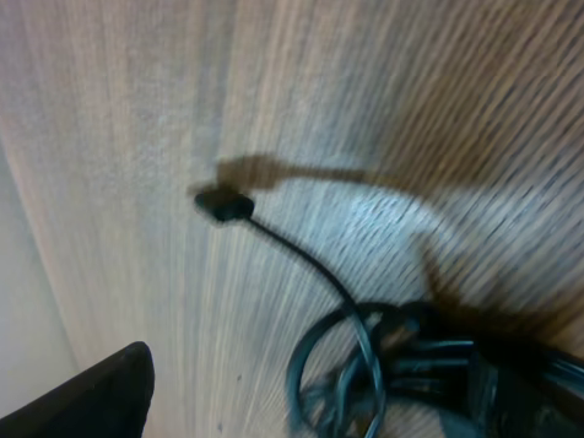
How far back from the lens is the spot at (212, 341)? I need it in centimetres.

22.3

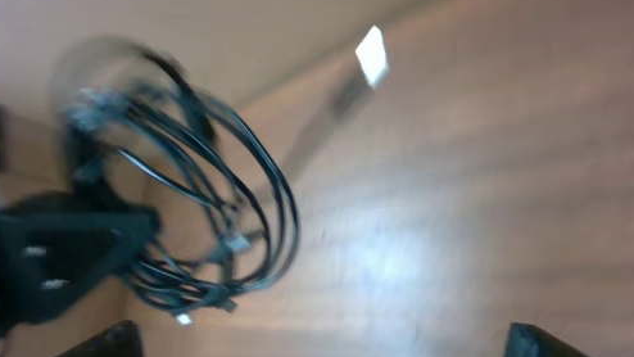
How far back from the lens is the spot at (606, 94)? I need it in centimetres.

34.3

